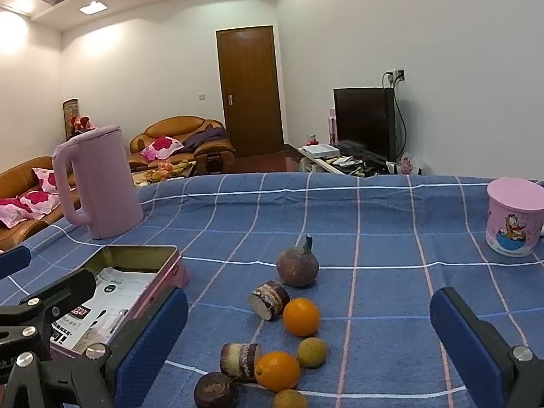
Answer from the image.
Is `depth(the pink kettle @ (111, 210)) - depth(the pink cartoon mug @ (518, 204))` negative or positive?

positive

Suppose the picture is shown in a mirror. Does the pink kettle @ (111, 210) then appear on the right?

yes

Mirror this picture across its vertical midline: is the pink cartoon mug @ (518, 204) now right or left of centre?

left

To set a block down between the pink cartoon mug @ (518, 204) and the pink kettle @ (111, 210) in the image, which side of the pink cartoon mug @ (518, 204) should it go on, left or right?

left

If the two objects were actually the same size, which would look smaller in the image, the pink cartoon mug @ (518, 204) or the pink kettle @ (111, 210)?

the pink kettle

